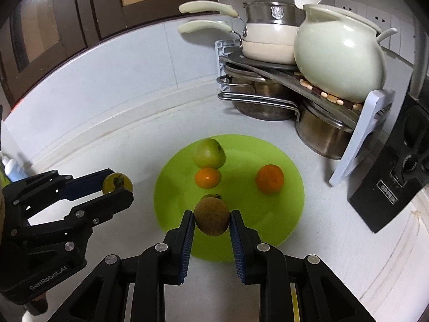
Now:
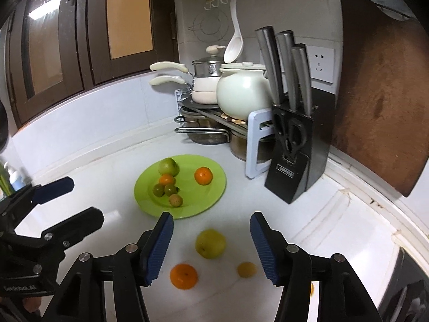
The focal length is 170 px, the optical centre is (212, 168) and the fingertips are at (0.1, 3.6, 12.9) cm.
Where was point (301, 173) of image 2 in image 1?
[406, 202]
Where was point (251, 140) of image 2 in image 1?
[360, 136]
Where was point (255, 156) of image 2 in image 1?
[353, 158]
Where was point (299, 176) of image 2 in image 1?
[403, 205]
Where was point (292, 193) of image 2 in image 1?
[385, 222]
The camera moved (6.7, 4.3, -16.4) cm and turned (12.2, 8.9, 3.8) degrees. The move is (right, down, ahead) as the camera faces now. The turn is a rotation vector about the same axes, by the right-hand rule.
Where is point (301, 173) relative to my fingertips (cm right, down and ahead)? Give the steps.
Same point in image 1: (406, 202)
Lens distortion: too large to triangulate
Depth ≈ 29.3 cm
Right of the camera ≈ 17.1 cm
Down from the camera ≈ 0.9 cm
Offset = (right, down, depth) - fingertips = (17.1, 0.9, 29.3) - (0.1, 3.6, 12.9) = (17.0, -2.7, 16.4) cm
Would closing now pinch that exact spot? no
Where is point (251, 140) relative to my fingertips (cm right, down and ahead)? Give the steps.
Same point in image 1: (360, 136)
Lens distortion: too large to triangulate
Depth ≈ 33.6 cm
Right of the camera ≈ 7.9 cm
Down from the camera ≈ -5.7 cm
Offset = (right, down, depth) - fingertips = (7.9, -5.7, 33.6) - (0.1, 3.6, 12.9) = (7.8, -9.3, 20.7) cm
Would closing now pinch that exact spot? no
